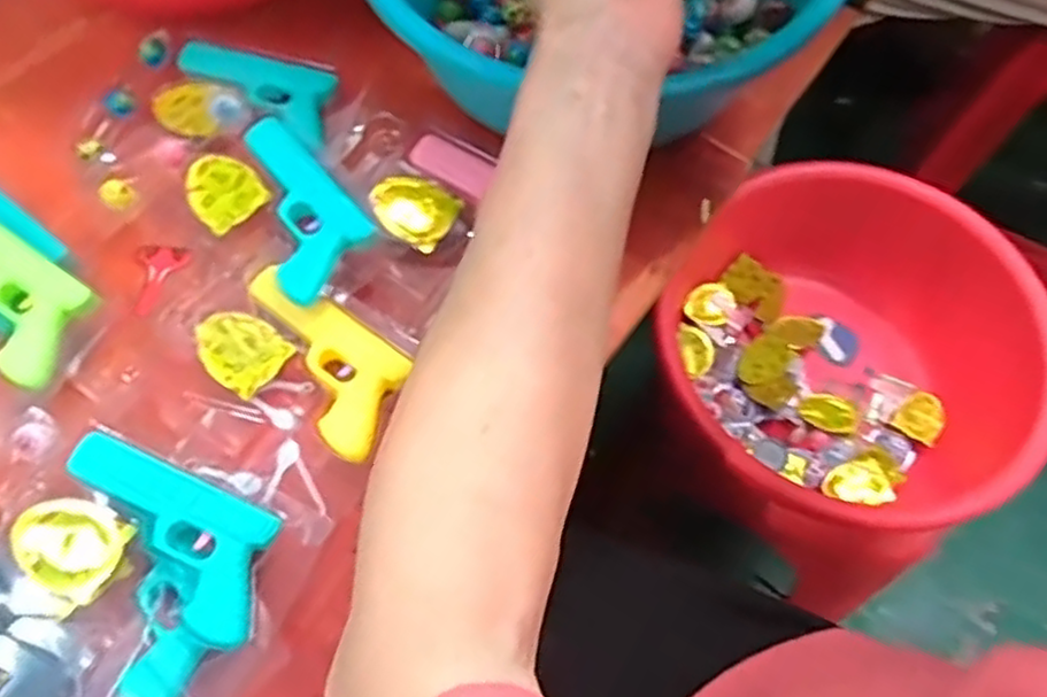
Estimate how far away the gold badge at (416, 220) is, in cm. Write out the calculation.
Edges: (376, 183), (449, 232)
Real size: about 5.1 cm
Apparent size = sqrt((449 - 376)^2 + (232 - 183)^2) = 88 px
Focal length: about 770 px
Depth = focal length * real size / apparent size = 770 * 5.1 / 88 = 44.6 cm
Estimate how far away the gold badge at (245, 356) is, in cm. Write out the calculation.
Edges: (204, 319), (273, 380)
Real size: about 4.9 cm
Apparent size = sqrt((273 - 204)^2 + (380 - 319)^2) = 92 px
Depth = focal length * real size / apparent size = 770 * 4.9 / 92 = 41.0 cm
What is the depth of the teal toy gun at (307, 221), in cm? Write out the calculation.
Edges: (253, 124), (363, 244)
Real size: about 9.3 cm
Apparent size = sqrt((363 - 253)^2 + (244 - 124)^2) = 163 px
Depth = focal length * real size / apparent size = 770 * 9.3 / 163 = 43.9 cm
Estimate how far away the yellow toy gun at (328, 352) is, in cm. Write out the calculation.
Edges: (250, 282), (398, 390)
Real size: about 9.8 cm
Apparent size = sqrt((398 - 250)^2 + (390 - 282)^2) = 183 px
Depth = focal length * real size / apparent size = 770 * 9.8 / 183 = 41.2 cm
